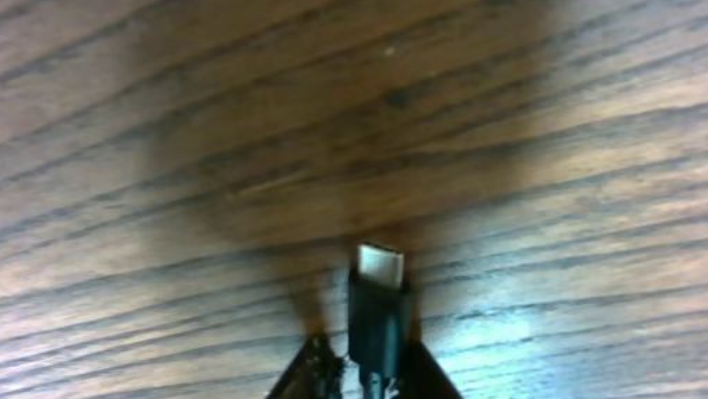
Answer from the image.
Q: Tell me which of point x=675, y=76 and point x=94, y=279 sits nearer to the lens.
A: point x=675, y=76
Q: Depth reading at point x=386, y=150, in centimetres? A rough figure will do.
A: 8
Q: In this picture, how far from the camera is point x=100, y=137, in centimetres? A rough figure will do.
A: 8
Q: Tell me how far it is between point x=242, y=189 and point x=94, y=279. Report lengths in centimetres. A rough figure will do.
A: 4
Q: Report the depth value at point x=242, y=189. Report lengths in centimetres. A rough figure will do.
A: 8
